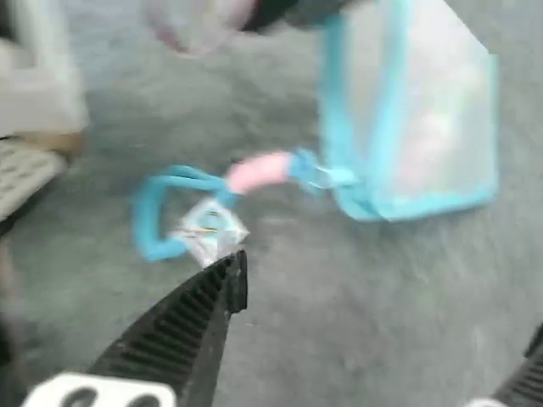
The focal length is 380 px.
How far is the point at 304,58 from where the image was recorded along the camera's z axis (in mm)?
285

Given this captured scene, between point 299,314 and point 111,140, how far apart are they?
0.169 meters

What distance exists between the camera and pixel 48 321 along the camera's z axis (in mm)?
224

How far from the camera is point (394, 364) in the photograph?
0.930 feet

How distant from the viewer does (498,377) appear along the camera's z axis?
1.015 ft

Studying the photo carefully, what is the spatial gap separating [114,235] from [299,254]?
122 millimetres

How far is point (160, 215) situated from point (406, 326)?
197mm

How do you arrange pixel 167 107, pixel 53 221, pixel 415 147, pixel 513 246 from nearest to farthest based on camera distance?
pixel 53 221, pixel 167 107, pixel 415 147, pixel 513 246

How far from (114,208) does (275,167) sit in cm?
10.4

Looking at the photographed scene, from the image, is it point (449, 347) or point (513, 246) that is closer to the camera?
point (449, 347)

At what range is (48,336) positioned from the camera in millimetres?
223

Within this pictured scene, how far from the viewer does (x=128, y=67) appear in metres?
0.249

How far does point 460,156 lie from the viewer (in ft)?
1.032

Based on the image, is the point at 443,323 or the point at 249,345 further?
the point at 443,323

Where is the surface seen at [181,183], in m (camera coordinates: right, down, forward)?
(-0.064, -0.013, 0.251)

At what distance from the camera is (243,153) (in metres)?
0.265

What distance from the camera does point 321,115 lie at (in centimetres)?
28.5

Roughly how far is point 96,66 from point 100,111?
29 millimetres

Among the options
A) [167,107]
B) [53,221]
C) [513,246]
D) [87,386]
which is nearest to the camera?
[87,386]

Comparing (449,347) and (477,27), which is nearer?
(449,347)

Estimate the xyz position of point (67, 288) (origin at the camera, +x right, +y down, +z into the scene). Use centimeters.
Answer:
(-12.6, 5.0, 22.8)

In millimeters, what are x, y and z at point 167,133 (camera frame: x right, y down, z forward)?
(-74, -46, 252)

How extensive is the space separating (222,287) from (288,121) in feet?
0.609
